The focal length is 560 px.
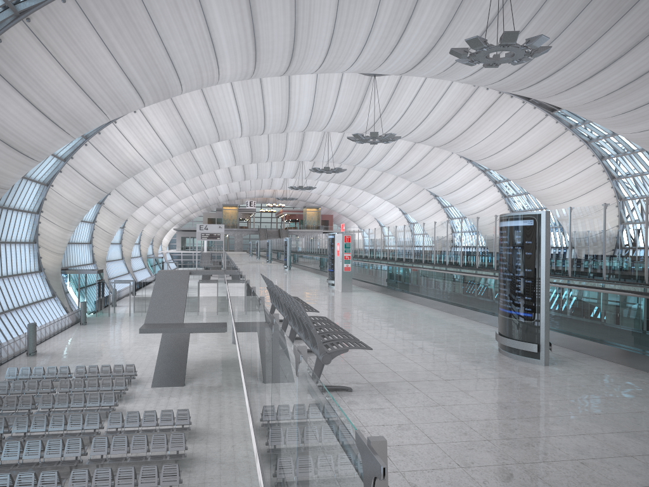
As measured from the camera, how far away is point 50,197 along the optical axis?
41962 millimetres

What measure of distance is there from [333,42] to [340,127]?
21.3 metres

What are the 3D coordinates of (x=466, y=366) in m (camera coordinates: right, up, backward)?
(1.69, -1.47, -6.72)

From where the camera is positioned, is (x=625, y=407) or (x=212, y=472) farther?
(x=212, y=472)

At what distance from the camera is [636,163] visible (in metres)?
45.2

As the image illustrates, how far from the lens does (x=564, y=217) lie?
10.8 meters

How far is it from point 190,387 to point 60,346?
46.9ft

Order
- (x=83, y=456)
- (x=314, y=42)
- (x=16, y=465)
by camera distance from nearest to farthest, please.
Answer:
(x=16, y=465)
(x=83, y=456)
(x=314, y=42)

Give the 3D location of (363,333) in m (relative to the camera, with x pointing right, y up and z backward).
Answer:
(0.64, -1.48, -9.18)

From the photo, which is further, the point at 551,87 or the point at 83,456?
the point at 551,87

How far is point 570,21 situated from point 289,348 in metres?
30.7

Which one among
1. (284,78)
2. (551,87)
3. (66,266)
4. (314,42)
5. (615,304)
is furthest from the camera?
(66,266)

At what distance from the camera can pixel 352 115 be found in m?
47.0

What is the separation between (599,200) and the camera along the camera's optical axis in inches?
1993

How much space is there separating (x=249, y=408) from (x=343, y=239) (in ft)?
40.3

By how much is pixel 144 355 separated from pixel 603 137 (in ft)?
124

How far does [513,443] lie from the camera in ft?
13.5

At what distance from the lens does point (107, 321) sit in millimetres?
46607

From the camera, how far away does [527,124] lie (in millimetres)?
46639

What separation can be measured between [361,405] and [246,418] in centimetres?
1679

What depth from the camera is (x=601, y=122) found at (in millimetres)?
37717

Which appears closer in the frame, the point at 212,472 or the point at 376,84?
the point at 212,472

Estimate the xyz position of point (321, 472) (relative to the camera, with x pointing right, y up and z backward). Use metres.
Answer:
(-0.01, -0.62, -1.53)
